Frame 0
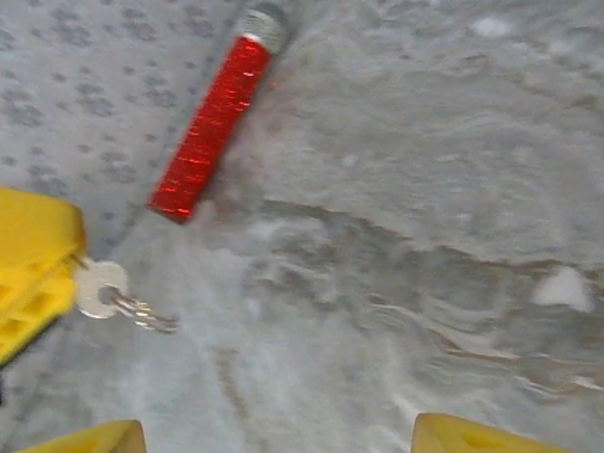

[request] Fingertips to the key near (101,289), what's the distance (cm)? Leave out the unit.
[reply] 7.9
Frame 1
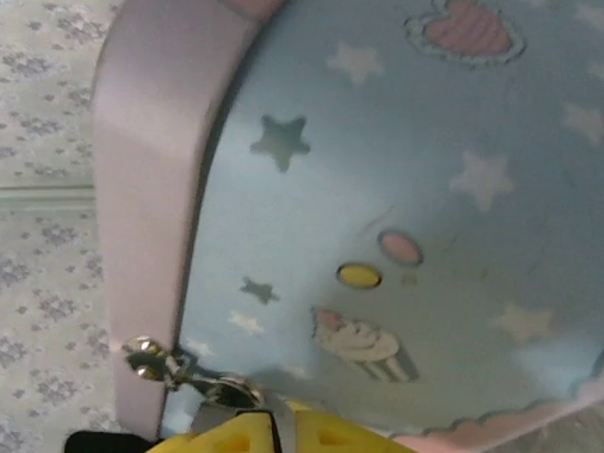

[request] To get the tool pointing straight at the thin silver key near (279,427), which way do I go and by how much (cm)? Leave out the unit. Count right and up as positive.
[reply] 0.0, 0.8
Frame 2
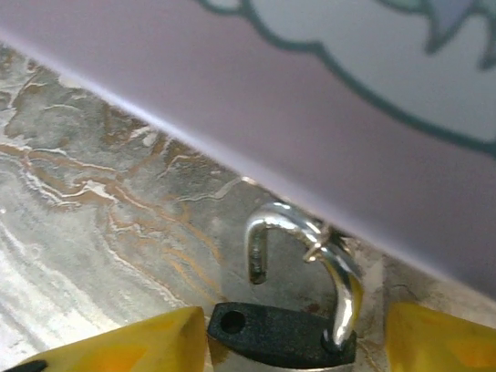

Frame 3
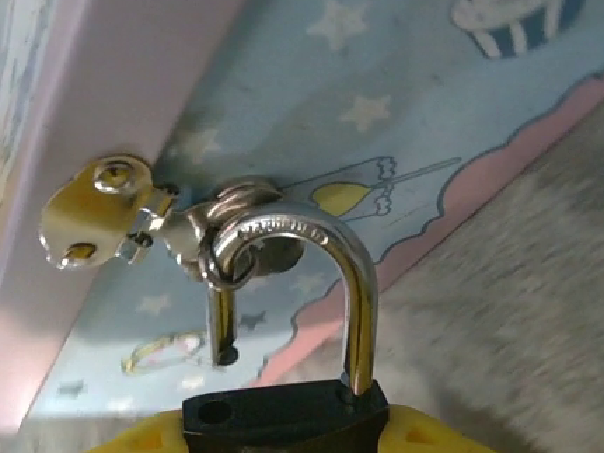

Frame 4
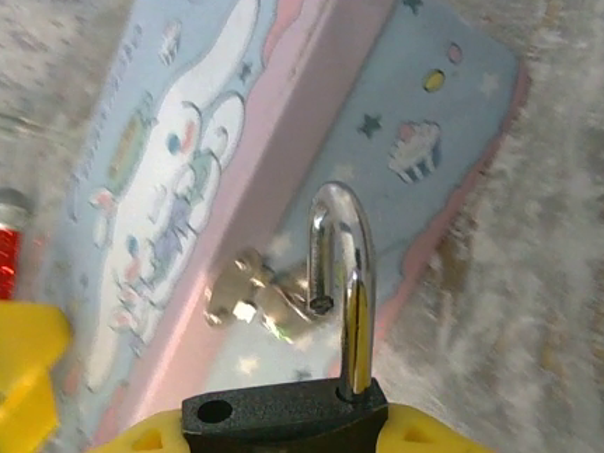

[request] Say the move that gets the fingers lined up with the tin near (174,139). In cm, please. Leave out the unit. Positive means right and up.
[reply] -3.0, 3.0
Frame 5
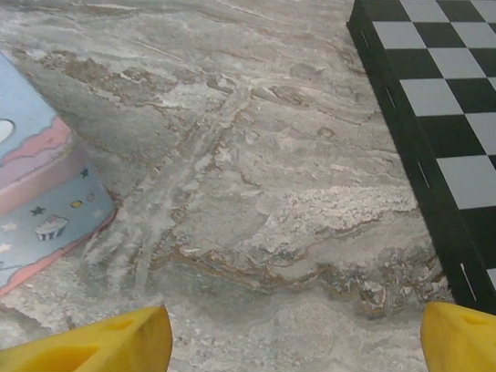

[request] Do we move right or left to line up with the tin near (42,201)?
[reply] left
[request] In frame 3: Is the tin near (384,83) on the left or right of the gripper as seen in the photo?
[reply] right
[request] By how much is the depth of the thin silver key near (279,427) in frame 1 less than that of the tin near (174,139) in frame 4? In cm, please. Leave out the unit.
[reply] 7.3
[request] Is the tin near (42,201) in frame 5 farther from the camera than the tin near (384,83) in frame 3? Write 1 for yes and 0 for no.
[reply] 1
